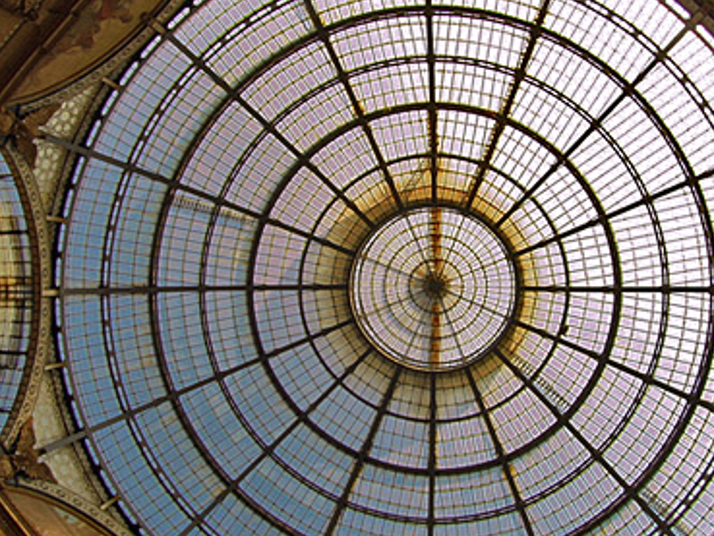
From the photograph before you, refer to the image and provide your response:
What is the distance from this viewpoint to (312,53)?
3169 cm

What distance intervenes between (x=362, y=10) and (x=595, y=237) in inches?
494

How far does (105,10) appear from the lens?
25811 mm

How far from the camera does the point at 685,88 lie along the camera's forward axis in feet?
94.1

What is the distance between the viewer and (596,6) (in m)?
28.5

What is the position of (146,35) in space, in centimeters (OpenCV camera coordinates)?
(-655, -727, 2785)

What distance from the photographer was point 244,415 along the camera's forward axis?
35038 mm

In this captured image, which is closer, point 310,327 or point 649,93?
point 649,93

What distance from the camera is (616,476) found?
32873 millimetres

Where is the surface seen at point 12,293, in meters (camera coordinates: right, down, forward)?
(-12.15, 0.96, 31.43)

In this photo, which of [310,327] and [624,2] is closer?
[624,2]

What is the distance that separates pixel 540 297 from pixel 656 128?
8.60 m

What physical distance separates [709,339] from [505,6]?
14.4 m

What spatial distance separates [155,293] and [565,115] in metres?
17.2

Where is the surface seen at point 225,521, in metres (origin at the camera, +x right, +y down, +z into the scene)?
(-5.15, 10.11, 33.94)

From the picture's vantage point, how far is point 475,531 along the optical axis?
34796mm

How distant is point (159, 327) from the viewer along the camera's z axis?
33.8 meters

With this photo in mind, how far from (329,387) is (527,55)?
1574 centimetres

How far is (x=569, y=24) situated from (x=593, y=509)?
18.7m

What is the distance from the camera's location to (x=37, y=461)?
30.7 meters
